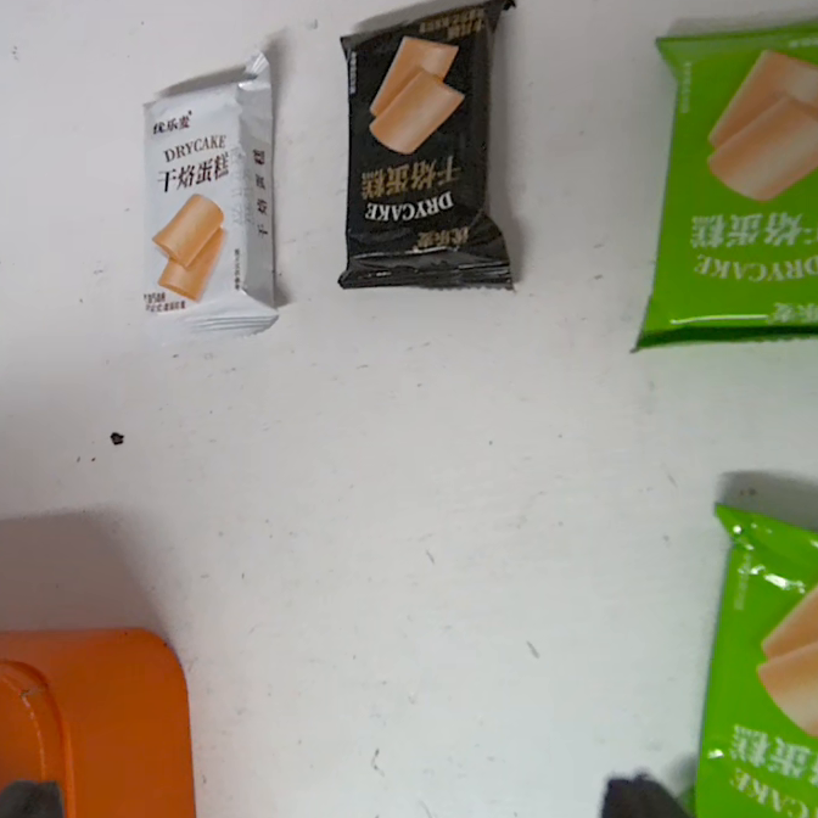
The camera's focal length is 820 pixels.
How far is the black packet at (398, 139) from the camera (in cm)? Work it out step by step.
Real span ≈ 4.2 cm
Opposite edges: (349, 139), (488, 140)
Span in pixels = √((488 - 349)² + (140 - 139)²) = 139 px
Distance from the camera = focal length × real span / span in pixels = 820 × 4.2 / 139 = 24.8 cm
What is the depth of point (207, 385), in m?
0.282
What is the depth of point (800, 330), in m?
0.185
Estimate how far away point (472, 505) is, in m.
0.233
